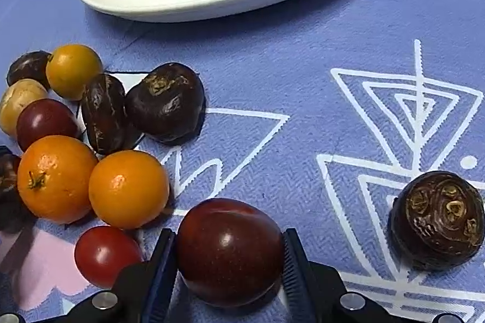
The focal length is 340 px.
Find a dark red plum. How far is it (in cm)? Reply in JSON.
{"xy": [229, 252], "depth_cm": 10.3}
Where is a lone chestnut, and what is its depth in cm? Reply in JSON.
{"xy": [438, 219], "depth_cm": 10.3}
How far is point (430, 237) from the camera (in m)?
0.102
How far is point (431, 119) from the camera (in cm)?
14.1
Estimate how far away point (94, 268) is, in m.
0.127
